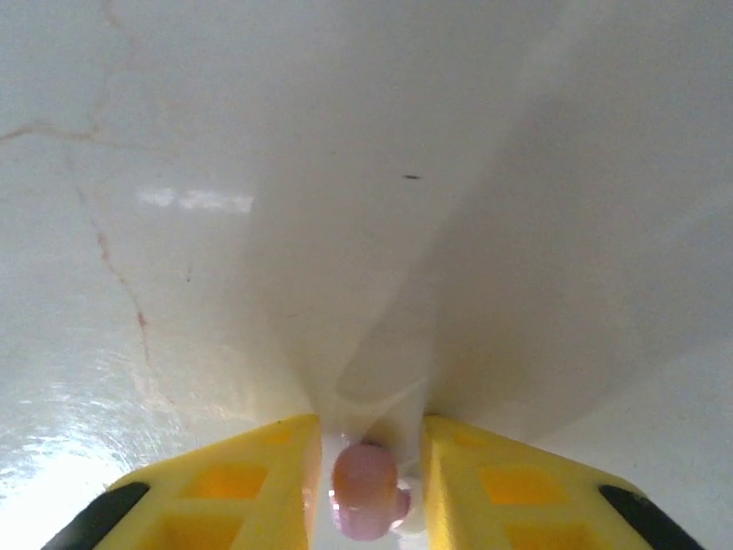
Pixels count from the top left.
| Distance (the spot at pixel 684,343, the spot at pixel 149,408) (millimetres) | 104 |
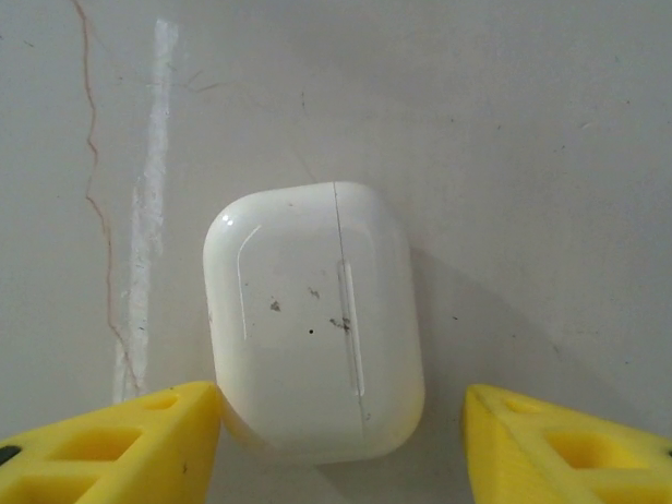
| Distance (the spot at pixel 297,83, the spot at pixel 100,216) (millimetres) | 58 |
